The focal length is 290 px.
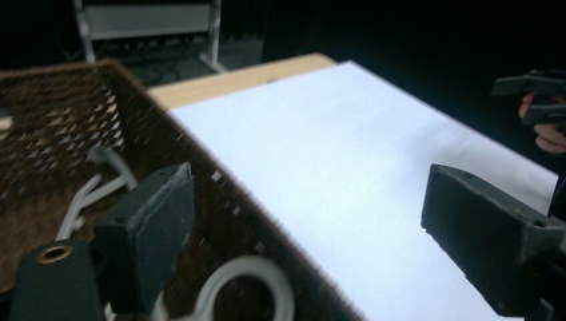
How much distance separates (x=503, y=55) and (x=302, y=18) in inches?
37.10

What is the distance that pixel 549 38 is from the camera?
0.697m

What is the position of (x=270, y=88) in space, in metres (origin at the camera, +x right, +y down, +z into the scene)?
(-0.022, -0.139, 0.568)

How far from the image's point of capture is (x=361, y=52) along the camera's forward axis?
46.36 inches

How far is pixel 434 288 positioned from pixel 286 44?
1532 mm

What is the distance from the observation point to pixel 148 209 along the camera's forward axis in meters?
0.068

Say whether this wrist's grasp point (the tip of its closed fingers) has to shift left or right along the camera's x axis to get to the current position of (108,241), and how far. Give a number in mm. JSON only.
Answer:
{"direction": "left", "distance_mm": 47}

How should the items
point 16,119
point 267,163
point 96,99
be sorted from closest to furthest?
point 16,119, point 96,99, point 267,163

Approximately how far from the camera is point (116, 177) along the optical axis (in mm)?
330

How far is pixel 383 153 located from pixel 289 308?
1.170 feet

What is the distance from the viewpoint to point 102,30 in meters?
1.550

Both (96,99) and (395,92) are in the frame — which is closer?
(96,99)

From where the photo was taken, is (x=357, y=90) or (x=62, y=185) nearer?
(x=62, y=185)

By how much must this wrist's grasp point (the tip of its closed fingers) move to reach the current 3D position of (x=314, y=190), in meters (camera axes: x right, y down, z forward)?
(0.033, 0.034, 0.275)

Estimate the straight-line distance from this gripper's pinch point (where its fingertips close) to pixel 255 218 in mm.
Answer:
89

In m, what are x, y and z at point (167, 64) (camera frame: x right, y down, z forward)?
(-0.765, -0.637, 1.930)

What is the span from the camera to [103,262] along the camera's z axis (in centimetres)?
6.1

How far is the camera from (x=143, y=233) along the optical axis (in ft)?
0.210

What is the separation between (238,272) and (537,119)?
1.286 feet

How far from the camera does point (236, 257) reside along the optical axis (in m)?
0.247

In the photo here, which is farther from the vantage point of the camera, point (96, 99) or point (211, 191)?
point (96, 99)

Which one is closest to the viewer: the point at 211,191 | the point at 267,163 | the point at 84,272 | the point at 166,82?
the point at 84,272

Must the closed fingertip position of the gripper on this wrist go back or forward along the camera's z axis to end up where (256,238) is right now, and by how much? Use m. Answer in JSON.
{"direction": "forward", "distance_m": 0.092}

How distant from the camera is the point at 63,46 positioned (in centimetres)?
151.7

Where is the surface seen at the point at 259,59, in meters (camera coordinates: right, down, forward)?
(-0.177, -0.806, 2.321)

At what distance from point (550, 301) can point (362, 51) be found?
1235 millimetres
